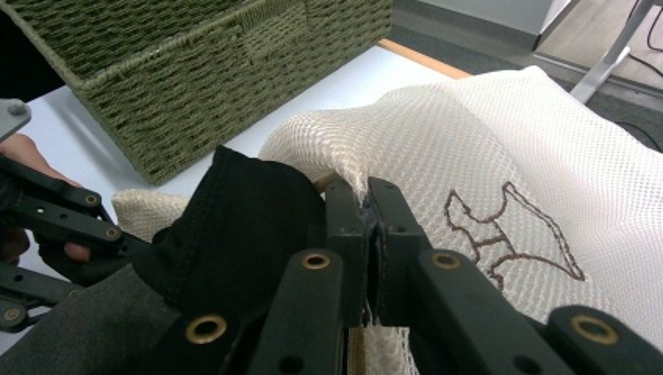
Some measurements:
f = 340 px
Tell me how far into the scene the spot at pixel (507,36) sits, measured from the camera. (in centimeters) 160.4 cm
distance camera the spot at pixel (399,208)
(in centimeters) 9.0 cm
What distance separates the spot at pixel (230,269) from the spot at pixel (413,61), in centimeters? 40.7 cm
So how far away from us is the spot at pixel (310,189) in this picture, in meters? 0.140 m
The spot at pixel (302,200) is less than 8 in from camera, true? yes
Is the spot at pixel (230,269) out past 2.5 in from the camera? yes
